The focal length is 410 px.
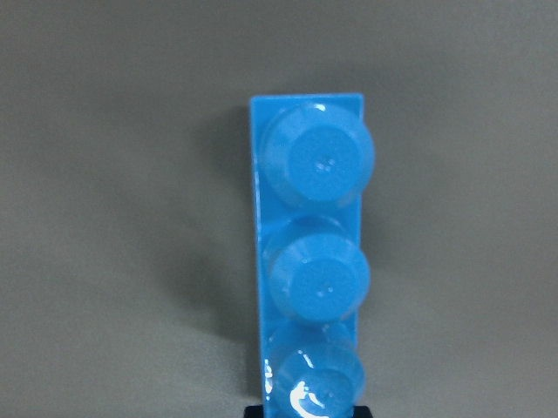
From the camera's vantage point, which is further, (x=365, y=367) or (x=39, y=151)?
(x=365, y=367)

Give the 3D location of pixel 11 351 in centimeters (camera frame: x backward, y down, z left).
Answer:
(-15.5, 5.4, 10.3)

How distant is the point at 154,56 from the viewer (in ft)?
0.442

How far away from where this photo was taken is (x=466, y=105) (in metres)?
0.150

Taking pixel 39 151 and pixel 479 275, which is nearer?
pixel 39 151

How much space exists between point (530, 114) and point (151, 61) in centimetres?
14.0

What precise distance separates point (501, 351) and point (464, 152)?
0.092 m

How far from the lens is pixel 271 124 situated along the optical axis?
0.110 m

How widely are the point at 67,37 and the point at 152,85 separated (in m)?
0.030

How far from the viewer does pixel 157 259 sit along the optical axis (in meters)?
0.152

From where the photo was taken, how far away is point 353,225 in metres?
0.121

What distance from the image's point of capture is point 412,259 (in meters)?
0.163

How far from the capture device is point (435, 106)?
14.9cm

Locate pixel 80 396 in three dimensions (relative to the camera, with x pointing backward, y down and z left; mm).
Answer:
(-163, 75, 80)

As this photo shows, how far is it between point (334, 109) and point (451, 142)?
0.234ft

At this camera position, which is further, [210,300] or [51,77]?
[210,300]

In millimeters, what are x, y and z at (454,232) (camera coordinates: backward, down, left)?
(-162, 9, -70)

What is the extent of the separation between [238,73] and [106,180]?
5.9 centimetres

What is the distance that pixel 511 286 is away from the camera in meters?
0.171

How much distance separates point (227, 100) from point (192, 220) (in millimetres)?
45

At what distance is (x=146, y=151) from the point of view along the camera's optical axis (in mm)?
142
